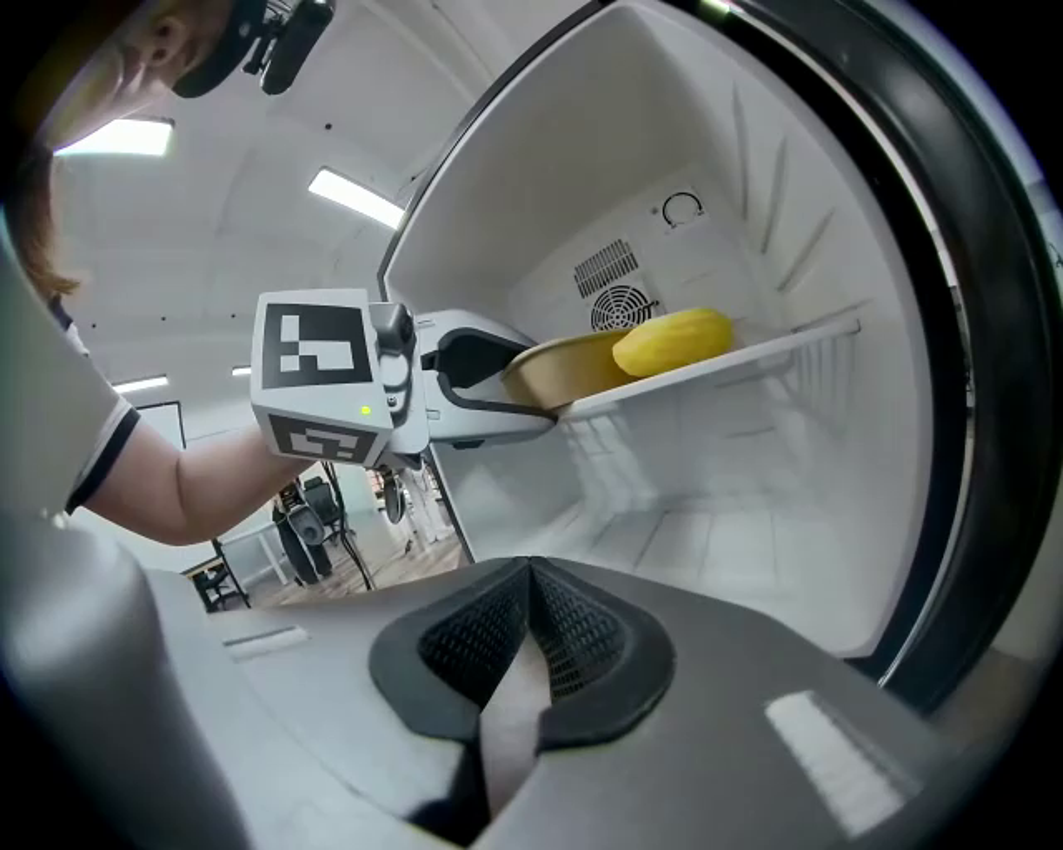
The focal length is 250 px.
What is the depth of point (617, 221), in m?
0.27
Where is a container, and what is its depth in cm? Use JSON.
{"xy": [565, 369], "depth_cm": 18.7}
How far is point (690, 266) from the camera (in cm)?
23.5
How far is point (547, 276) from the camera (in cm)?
36.5
